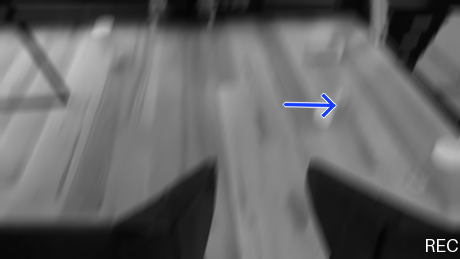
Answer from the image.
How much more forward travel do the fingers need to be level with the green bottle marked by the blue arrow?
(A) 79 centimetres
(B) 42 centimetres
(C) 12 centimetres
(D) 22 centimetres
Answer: (D) 22 centimetres
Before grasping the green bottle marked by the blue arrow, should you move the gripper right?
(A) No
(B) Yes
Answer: (B) Yes
